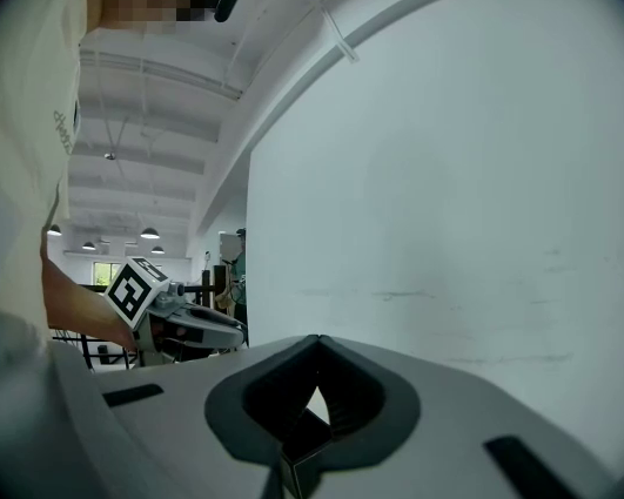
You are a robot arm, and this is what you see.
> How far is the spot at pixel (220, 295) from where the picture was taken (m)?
approx. 1.889 meters
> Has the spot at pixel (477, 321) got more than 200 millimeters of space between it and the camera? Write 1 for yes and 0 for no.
1
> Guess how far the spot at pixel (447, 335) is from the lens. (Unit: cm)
approx. 29.8 centimeters
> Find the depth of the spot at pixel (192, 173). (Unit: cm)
approx. 334.9 centimeters
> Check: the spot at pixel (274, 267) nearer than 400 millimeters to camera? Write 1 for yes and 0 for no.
0
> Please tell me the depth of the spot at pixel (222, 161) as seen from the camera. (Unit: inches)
approx. 76.1 inches
